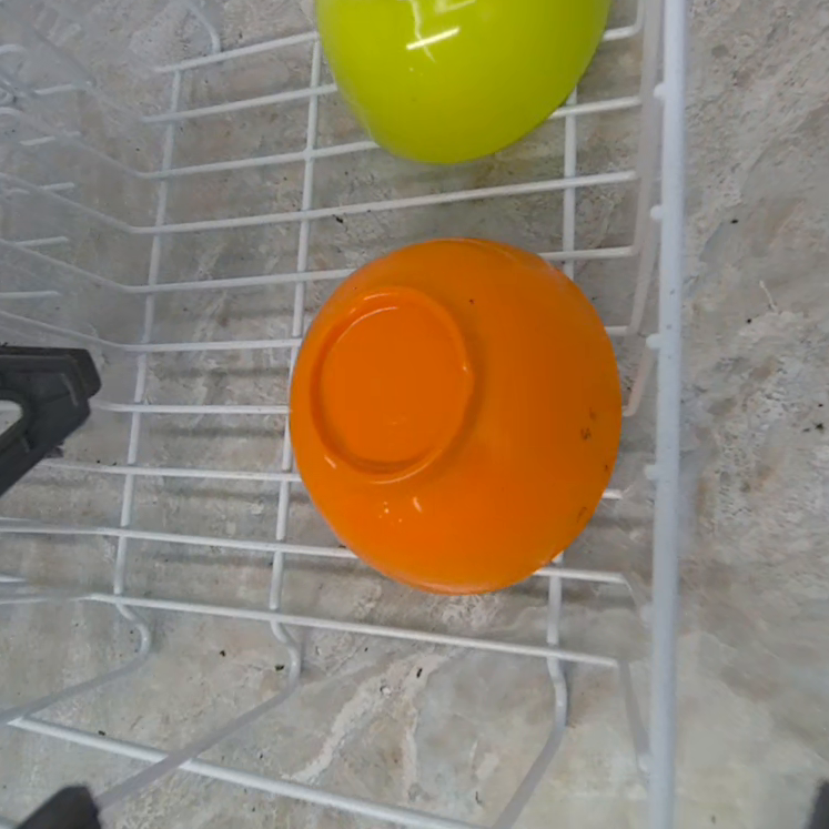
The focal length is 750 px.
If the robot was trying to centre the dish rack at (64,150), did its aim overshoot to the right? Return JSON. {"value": "yes"}
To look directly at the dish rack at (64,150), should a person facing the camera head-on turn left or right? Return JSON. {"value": "right"}
